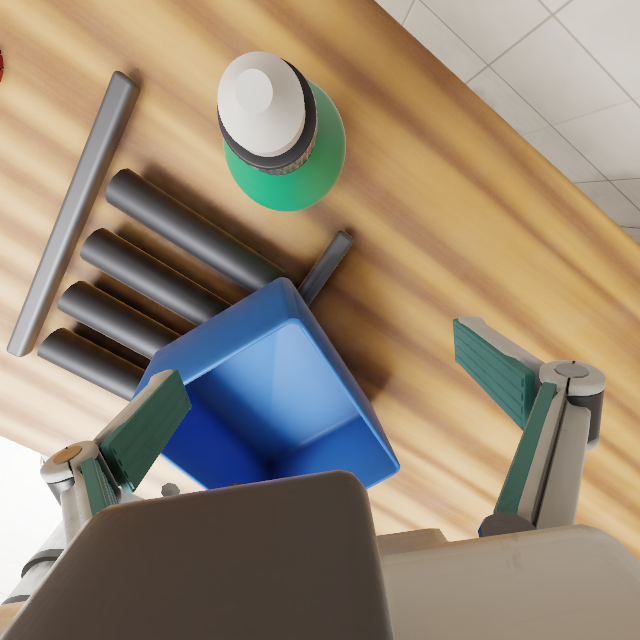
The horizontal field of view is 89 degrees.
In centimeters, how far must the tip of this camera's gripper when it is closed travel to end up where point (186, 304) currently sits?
18.4

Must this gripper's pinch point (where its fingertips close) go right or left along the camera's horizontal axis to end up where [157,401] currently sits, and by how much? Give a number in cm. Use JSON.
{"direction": "left", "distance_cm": 7.3}

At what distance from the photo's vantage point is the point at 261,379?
1.097 ft

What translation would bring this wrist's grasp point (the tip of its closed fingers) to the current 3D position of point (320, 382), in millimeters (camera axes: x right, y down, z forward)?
(3, 45, 179)

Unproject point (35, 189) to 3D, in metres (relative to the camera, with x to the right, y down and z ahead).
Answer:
(-0.265, -0.121, 0.299)

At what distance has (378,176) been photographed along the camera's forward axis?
29.9 cm

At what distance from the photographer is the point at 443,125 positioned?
28.5 centimetres

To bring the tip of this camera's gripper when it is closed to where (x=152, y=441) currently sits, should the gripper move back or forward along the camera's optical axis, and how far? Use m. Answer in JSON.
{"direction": "back", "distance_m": 0.032}

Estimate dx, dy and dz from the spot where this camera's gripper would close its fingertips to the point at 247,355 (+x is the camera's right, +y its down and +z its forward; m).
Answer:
(-0.070, 0.012, 0.148)

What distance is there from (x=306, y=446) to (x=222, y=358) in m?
0.214

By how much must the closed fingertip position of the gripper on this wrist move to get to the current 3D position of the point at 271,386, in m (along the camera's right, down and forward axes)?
(-0.049, 0.047, 0.170)

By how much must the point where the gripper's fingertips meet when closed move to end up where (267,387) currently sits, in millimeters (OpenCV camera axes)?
(-54, 48, 169)

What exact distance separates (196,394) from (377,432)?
183 millimetres

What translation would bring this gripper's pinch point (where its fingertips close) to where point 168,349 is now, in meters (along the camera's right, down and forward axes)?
(-0.133, 0.003, 0.114)

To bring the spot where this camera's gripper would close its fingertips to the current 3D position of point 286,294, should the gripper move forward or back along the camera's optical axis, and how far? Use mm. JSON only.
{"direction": "forward", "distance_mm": 81}

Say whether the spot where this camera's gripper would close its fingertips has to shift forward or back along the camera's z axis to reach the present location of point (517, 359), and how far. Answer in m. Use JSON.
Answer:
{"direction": "back", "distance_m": 0.054}

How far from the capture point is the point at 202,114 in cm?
28.0

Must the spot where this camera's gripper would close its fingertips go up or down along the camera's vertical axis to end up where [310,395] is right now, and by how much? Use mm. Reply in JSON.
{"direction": "down", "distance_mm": 60}

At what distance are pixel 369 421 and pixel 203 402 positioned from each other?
173mm

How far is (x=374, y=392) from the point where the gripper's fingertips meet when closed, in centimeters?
22.7
